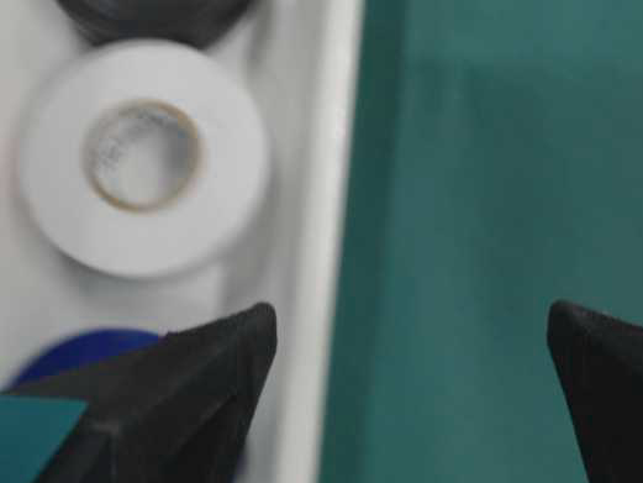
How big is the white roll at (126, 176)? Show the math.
Real size ≈ 7.4 cm
Endpoints: (57, 246), (227, 76)
Size in the image = √((227 - 57)² + (246 - 76)²) = 240 px
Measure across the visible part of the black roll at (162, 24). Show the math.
Real size ≈ 5.0 cm
Endpoints: (74, 24), (232, 24)
Size in the image = 232 - 74 = 158 px
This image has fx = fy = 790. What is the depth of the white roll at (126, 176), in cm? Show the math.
Distance = focal length × real size / size in the image = 790 × 7.4 / 240 = 24.4 cm
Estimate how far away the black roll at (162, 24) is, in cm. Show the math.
Distance = focal length × real size / size in the image = 790 × 5.0 / 158 = 25.0 cm
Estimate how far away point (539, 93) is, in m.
0.267
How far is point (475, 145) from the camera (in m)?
0.265
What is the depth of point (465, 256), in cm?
26.0
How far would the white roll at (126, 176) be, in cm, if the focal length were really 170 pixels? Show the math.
Distance = focal length × real size / size in the image = 170 × 7.4 / 240 = 5.2 cm
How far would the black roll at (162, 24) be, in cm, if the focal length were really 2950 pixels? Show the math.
Distance = focal length × real size / size in the image = 2950 × 5.0 / 158 = 93.4 cm
